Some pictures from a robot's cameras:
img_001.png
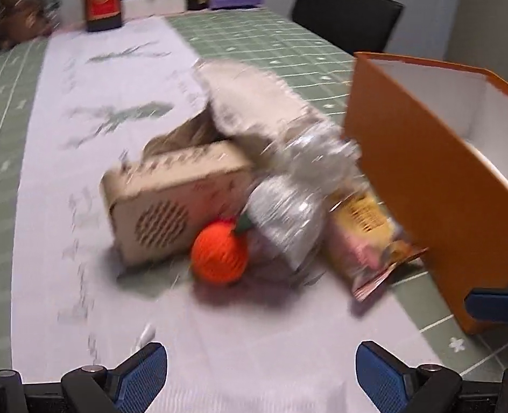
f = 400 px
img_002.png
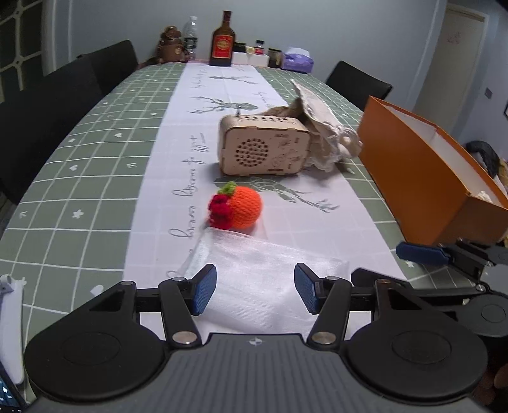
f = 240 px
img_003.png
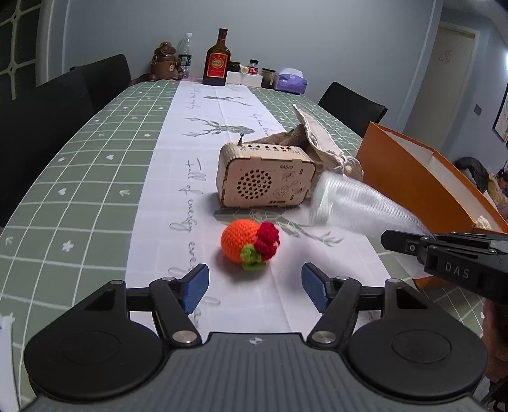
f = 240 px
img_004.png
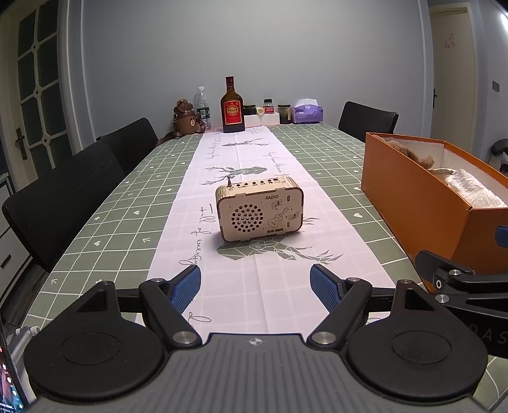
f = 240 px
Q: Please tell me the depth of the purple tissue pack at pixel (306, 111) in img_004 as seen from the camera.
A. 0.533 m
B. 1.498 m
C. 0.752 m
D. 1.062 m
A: D
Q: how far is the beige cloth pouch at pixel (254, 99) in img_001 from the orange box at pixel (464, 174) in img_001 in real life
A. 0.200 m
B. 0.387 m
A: A
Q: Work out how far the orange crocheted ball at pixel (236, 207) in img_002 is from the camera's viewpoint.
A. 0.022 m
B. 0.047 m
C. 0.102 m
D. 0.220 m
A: D
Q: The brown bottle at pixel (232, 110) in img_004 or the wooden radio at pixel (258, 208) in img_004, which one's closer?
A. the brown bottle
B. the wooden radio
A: B
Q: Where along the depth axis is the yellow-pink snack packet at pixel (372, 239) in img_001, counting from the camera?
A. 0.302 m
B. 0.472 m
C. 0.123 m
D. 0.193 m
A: A
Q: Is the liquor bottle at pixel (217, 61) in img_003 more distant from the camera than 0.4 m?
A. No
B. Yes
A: B
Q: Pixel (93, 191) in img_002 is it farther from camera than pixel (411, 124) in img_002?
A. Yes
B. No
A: B
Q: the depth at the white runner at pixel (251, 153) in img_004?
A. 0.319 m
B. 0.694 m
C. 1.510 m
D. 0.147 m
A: B
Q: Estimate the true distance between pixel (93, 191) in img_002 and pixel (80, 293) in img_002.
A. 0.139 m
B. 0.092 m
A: A
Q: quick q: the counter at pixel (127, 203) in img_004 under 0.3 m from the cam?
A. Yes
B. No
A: B
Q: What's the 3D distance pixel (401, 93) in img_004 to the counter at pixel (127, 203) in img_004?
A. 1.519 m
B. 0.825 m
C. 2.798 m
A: A
